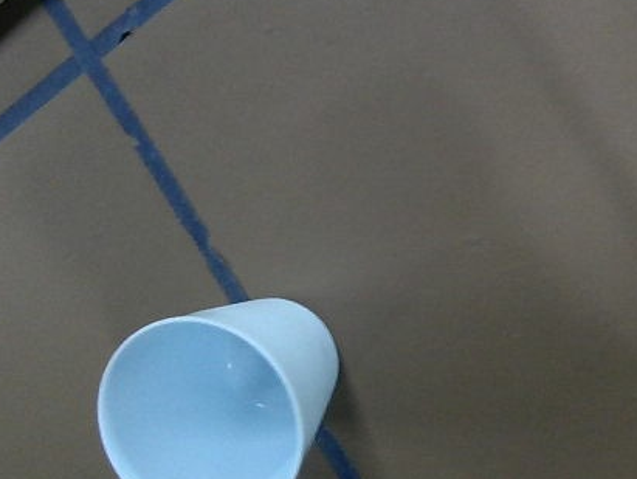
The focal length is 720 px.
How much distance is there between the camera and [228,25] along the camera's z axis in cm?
31.5

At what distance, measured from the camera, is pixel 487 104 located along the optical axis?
0.29 metres

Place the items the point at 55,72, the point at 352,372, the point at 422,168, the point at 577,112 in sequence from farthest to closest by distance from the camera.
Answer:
the point at 55,72 → the point at 352,372 → the point at 422,168 → the point at 577,112

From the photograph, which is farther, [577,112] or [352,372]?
[352,372]

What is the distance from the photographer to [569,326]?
0.942 feet

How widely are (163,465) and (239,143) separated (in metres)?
0.14

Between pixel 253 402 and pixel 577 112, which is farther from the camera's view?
pixel 253 402

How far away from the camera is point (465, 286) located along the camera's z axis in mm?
298

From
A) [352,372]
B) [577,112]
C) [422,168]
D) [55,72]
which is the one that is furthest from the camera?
[55,72]

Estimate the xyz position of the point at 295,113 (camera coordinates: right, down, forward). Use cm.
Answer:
(-1.0, -5.4, 31.1)

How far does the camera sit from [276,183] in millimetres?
318

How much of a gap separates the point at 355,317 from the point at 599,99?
135 millimetres

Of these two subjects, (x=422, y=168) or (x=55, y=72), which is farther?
(x=55, y=72)

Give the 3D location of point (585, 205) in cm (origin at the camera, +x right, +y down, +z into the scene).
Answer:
(10.6, -1.4, 28.0)

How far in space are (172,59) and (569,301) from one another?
20.1cm

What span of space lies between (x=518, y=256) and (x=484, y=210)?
24mm

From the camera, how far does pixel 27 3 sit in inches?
13.49

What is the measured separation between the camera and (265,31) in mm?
310

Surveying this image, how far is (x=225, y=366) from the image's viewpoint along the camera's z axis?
0.32m

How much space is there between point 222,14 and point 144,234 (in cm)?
10.6

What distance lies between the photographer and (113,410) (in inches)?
10.38

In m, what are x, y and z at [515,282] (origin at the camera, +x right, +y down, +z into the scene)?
(0.082, 0.018, 0.292)

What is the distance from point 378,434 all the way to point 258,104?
15.5cm
